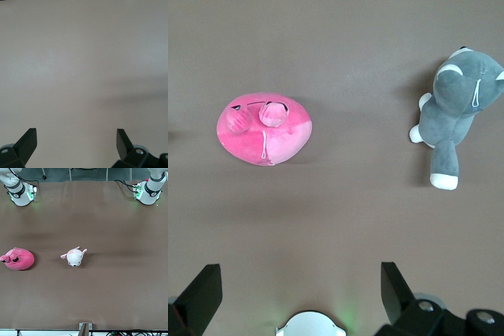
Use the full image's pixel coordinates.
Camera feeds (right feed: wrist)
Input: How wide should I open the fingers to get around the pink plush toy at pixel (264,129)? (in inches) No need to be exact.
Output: 7 inches.
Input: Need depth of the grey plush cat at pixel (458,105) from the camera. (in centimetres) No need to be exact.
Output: 49 centimetres.
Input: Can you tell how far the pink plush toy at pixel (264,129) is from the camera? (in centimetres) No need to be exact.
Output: 49 centimetres.
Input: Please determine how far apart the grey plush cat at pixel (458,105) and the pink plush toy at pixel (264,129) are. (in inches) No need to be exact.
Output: 14 inches.
